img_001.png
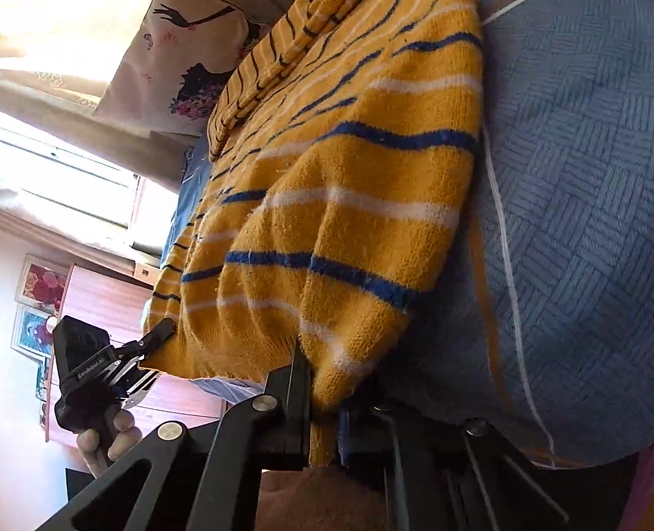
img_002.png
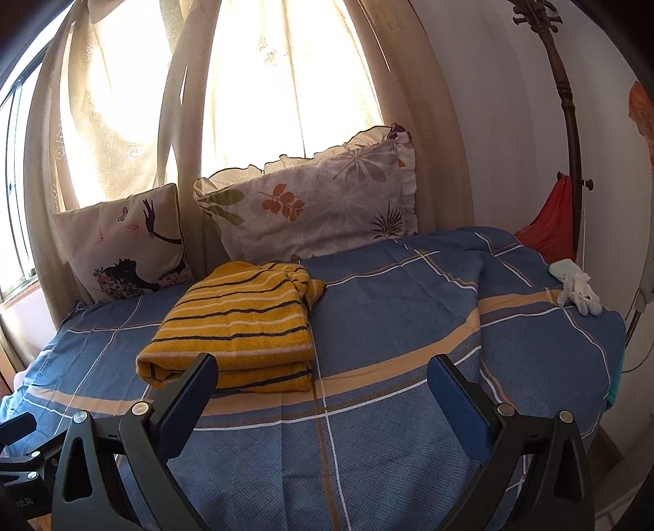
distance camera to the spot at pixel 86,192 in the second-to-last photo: 123.5 centimetres.
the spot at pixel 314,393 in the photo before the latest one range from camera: 8.8 centimetres.
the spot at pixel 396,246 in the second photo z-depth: 49.7 centimetres.
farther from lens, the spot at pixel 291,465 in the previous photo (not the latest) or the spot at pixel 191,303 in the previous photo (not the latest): The spot at pixel 191,303 in the previous photo (not the latest).
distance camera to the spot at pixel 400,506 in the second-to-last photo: 4.5 centimetres.
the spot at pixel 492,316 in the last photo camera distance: 26.6 centimetres.
